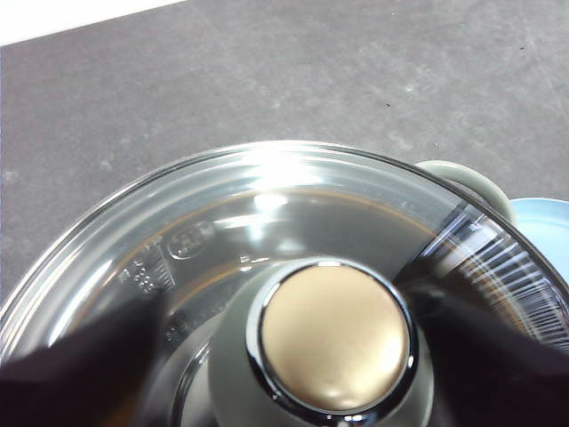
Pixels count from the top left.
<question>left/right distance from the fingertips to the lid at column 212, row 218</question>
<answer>left by 4.0 cm</answer>
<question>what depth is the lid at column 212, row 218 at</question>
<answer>20.7 cm</answer>
